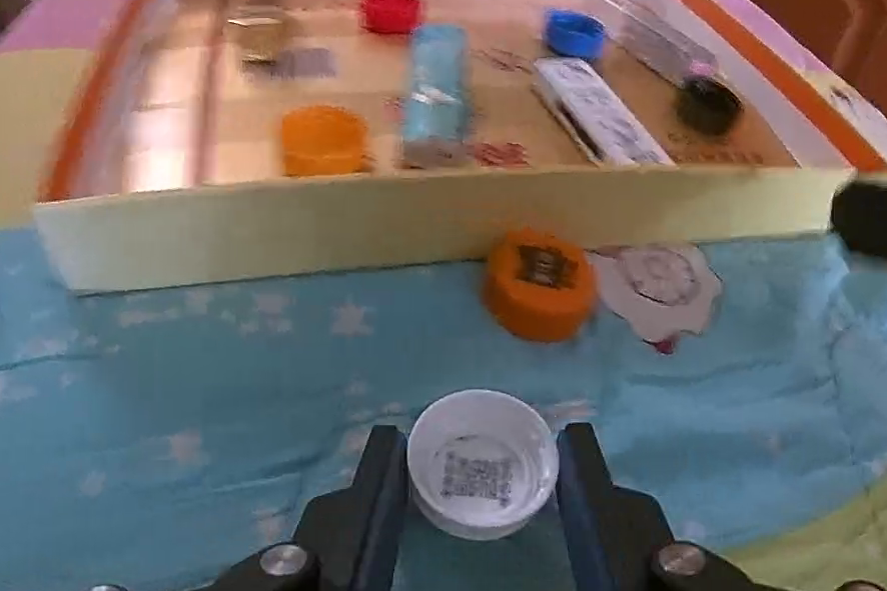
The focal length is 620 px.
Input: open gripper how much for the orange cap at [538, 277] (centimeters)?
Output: roughly 3.0 cm
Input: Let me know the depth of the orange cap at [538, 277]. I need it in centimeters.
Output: 16.4 cm, roughly.
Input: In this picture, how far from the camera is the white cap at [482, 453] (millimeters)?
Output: I'd estimate 123 mm.
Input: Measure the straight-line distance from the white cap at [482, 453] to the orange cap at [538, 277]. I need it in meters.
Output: Roughly 0.057 m.
